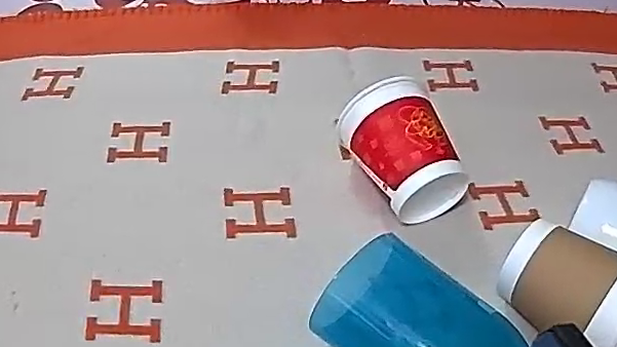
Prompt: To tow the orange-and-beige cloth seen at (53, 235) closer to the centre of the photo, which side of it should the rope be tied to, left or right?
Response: right

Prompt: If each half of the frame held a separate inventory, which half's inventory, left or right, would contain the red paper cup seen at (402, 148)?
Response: right

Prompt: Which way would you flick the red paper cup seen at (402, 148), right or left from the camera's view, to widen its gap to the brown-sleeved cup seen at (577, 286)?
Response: left

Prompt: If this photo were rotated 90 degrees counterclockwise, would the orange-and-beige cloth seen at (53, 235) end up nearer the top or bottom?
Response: bottom

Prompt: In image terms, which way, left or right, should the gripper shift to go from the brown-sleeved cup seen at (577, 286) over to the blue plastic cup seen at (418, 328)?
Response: left

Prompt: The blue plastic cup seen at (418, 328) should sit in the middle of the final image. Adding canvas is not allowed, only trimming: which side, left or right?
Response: left

